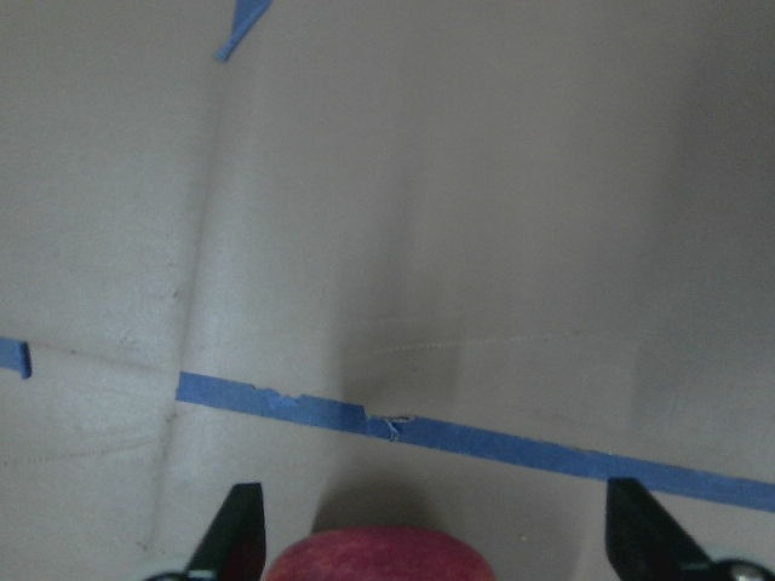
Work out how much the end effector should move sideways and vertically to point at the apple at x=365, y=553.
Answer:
left: 0.7 in; down: 0.7 in
